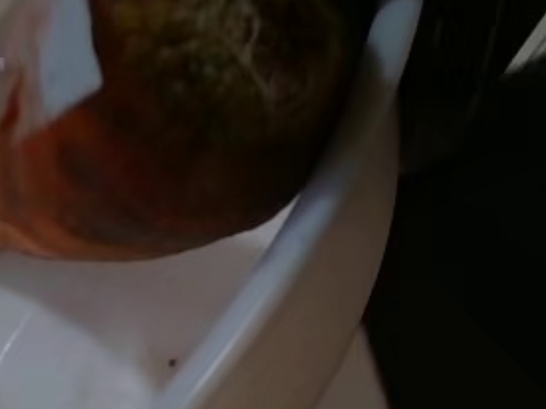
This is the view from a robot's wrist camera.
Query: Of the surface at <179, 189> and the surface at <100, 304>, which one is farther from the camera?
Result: the surface at <100, 304>
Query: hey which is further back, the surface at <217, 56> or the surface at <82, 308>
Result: the surface at <82, 308>
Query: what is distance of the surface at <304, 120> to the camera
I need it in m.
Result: 0.069 metres
